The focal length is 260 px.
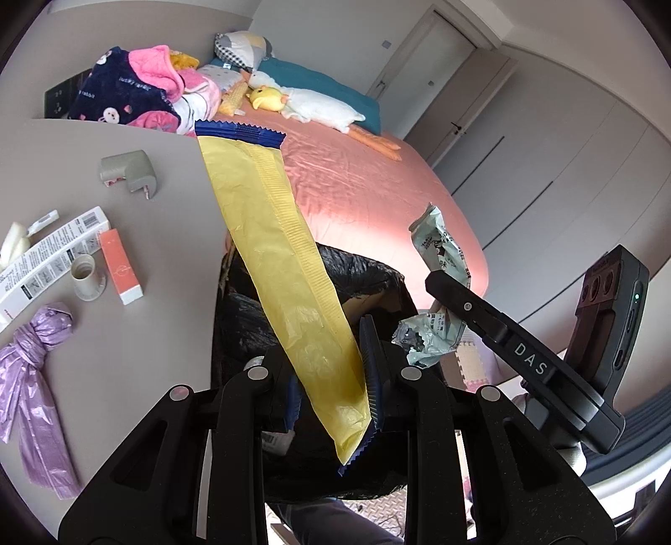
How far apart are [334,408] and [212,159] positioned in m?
0.100

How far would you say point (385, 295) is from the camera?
51.4cm

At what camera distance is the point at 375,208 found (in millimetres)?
1060

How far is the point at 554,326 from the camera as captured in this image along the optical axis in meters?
1.333

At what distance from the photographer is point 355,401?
0.089 meters

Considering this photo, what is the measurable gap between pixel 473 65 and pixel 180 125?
3275 mm

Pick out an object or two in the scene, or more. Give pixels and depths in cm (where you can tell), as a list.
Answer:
- bin [369,277]: 48.7 cm
- knotted purple bag [29,369]
- crumpled silver packet [440,247]: 17.9 cm
- long yellow wrapper [277,260]: 8.2 cm
- small cup [86,277]
- orange box [120,273]: 14.5 cm

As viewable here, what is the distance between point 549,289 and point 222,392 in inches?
82.73

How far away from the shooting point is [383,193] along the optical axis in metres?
1.183

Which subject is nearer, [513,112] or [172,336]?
[172,336]

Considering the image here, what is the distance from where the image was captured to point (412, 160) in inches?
71.12

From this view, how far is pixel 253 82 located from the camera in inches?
47.40

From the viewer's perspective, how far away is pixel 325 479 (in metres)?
0.241

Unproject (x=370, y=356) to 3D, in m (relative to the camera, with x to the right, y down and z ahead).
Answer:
(0.012, 0.032, 0.088)

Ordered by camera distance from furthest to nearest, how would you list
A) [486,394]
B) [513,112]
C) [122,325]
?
[513,112]
[122,325]
[486,394]

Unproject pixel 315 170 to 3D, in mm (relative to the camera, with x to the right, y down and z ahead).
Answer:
(-89, -398, 1018)

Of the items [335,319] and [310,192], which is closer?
[335,319]

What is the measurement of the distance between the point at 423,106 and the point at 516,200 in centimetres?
281.1
